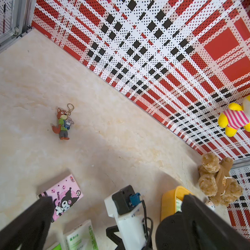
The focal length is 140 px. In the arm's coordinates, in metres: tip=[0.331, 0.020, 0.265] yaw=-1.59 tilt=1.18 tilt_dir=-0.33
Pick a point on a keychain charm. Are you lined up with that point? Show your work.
Keychain charm: pixel (64, 122)
Where the gripper would land, going straight down: (36, 219)
Gap right in the picture ~ 0.002 m
Gap up in the picture ~ 0.196 m
Picture right, in the arm's axes = (cos(yaw), sin(yaw)) = (cos(-1.59), sin(-1.59)) = (-0.019, -1.000)
Picture up, in the arm's axes = (-sin(yaw), cos(yaw)) = (1.000, -0.019)
Move = gap right * picture right + gap up * picture up = 0.002 * (-0.019, -1.000) + 0.196 * (1.000, -0.019) = (0.196, -0.006) m
Target = tip + move = (0.331, 0.020) + (0.196, -0.006) = (0.527, 0.014) m
Length of the move = sqrt(0.196**2 + (-0.006)**2) = 0.196 m
Lined up (within 0.02 m)? 0.196 >= 0.02, so no
